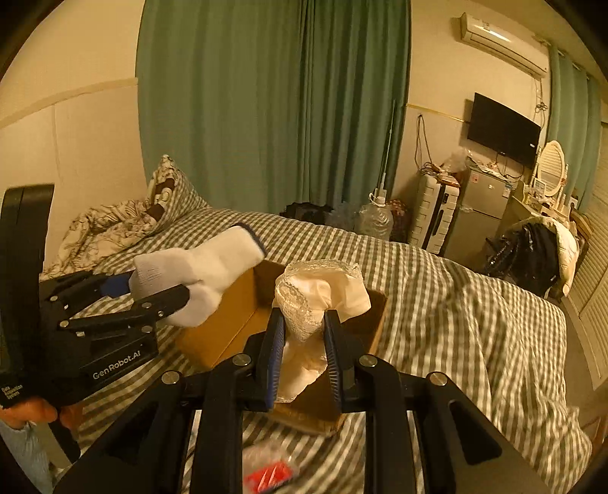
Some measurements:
point <340, 114> minus point <220, 85> depth	92 centimetres.
distance from point <157, 98> to point <220, 85>	40 centimetres.
lens-to-point <163, 122> distance	72 centimetres.
point <257, 314> depth (from camera)	41 centimetres.
distance camera to point <408, 151>	176 centimetres.
range to point <157, 98>	64 centimetres.
point <455, 140> distance to camera	151 centimetres.
